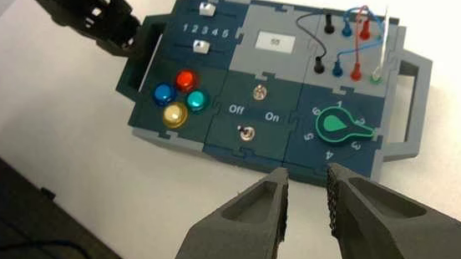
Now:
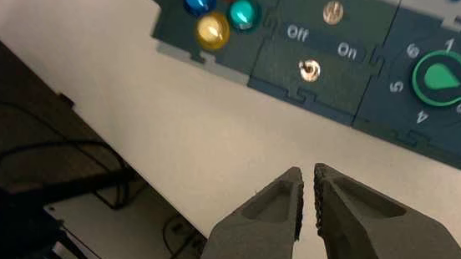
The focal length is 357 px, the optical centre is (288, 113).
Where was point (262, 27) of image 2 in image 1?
[211, 108]
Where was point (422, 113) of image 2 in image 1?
[329, 152]
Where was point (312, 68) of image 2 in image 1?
[249, 132]
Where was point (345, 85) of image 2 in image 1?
[273, 140]
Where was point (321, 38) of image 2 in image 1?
[253, 110]
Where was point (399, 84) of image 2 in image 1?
[310, 135]
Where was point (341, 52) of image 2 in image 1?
[268, 118]
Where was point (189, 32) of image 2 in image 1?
[158, 117]
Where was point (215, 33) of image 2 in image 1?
[177, 116]
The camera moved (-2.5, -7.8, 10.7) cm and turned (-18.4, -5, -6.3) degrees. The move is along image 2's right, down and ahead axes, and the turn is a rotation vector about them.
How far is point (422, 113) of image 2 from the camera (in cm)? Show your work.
In image 1: (329, 152)
Lens distortion: small
Without the rotation = (329, 152) rotated by (18.4, 5, 6.3) degrees = (364, 42)
Shift in y = 42 − 113 = -71 px
Pixels from centre = 42 − 113 = -71 px
Depth = (focal length × move down − pixels from centre × move ahead) ÷ shift = (357 × (-7.8) − (-71) × 10.7) ÷ (-71) = (-2784.6 − (-759.7)) ÷ (-71) = -2024.9 ÷ (-71) = 28.5 cm
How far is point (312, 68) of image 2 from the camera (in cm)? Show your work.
In image 1: (249, 132)
Lens distortion: small
Without the rotation = (249, 132) rotated by (18.4, 5, 6.3) degrees = (284, 13)
Shift in y = 13 − 68 = -55 px
Pixels from centre = 13 − 113 = -100 px
Depth = (focal length × move down − pixels from centre × move ahead) ÷ shift = (357 × (-7.8) − (-100) × 10.7) ÷ (-55) = (-2784.6 − (-1070)) ÷ (-55) = -1714.6 ÷ (-55) = 31.2 cm
